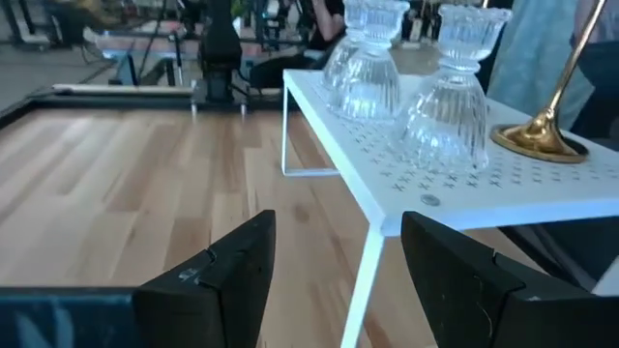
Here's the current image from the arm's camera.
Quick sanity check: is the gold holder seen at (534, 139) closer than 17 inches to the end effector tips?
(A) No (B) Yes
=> (B) Yes
